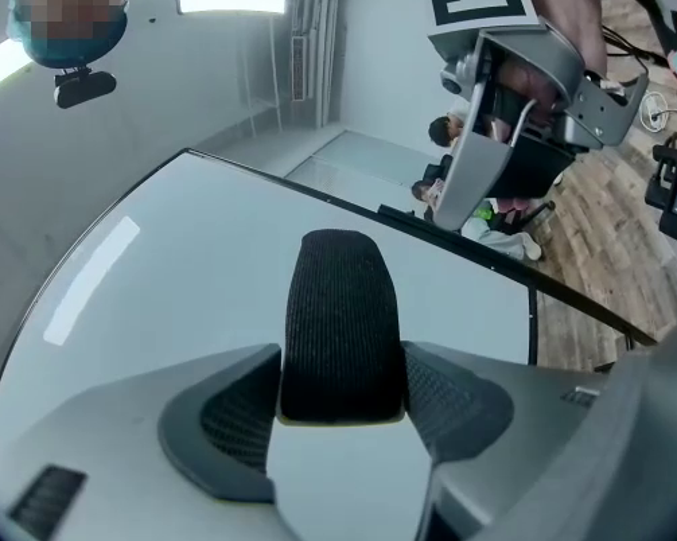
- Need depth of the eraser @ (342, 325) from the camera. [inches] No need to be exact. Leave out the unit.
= 4
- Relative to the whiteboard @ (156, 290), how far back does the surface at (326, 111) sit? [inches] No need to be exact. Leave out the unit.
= 99
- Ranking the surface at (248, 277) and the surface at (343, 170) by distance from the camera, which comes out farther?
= surface at (343, 170)
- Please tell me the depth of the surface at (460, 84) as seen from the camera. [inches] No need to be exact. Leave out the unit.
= 4
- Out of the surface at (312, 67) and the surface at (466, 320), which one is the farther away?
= surface at (312, 67)
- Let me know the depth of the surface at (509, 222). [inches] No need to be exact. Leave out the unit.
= 46
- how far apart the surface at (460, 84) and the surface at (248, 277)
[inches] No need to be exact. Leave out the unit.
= 12
